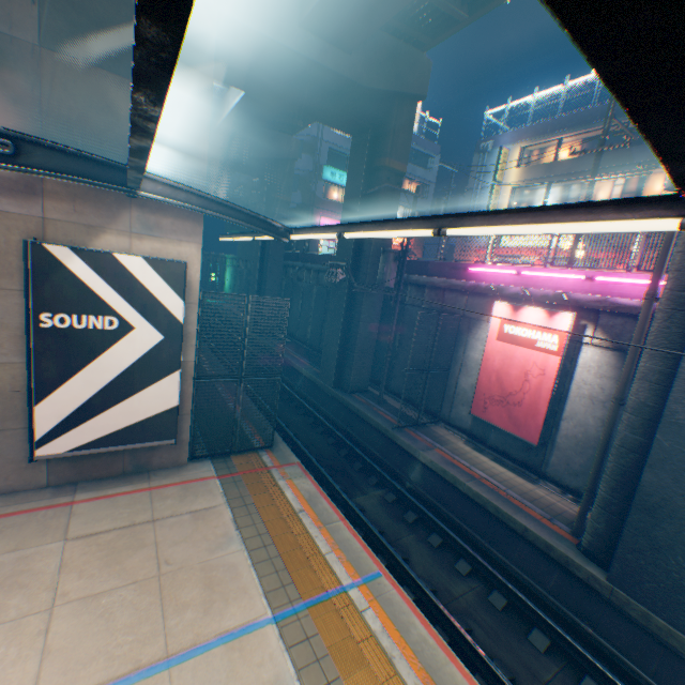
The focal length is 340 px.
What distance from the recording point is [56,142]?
6.68 meters

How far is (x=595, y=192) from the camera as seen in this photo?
75.6ft

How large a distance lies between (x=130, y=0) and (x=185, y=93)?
1651mm

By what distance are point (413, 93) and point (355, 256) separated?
7167mm

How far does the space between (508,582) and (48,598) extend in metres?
9.36

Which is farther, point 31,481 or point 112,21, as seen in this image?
point 31,481

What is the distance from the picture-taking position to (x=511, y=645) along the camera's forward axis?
7176 millimetres

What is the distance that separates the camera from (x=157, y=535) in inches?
278

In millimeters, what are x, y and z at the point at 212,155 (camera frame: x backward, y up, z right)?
(-24500, 13360, -9302)

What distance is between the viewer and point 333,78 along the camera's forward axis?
1311 cm

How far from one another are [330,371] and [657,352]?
13124 millimetres

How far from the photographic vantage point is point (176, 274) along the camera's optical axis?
754 centimetres

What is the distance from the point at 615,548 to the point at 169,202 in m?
11.9

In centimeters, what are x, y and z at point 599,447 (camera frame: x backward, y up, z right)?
(-860, -265, 646)

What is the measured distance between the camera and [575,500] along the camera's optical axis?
34.6 ft

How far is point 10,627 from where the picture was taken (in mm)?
5051

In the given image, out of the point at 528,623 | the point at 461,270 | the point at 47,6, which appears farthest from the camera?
the point at 461,270

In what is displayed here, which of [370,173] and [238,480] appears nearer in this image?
[238,480]

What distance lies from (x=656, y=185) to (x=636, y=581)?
2316cm

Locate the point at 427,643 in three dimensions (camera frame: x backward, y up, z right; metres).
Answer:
(-5.75, -5.06, 1.43)

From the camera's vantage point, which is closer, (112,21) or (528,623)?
(112,21)

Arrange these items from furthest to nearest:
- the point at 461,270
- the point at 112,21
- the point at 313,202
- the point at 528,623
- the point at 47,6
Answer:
1. the point at 313,202
2. the point at 461,270
3. the point at 528,623
4. the point at 112,21
5. the point at 47,6

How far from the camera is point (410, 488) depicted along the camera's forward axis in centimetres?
1236
